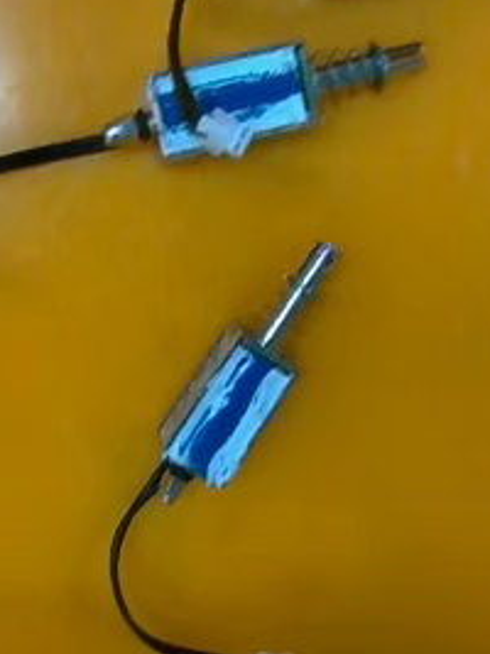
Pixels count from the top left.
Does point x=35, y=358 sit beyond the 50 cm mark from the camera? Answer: No
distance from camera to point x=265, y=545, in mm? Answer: About 216 mm.
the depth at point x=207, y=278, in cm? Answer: I'd say 20.4 cm.
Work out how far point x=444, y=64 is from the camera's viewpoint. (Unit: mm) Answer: The depth is 201 mm.
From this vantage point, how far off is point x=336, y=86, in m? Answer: The camera is 0.194 m from point x=336, y=86.
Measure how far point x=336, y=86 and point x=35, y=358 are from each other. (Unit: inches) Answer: Around 3.2 in.
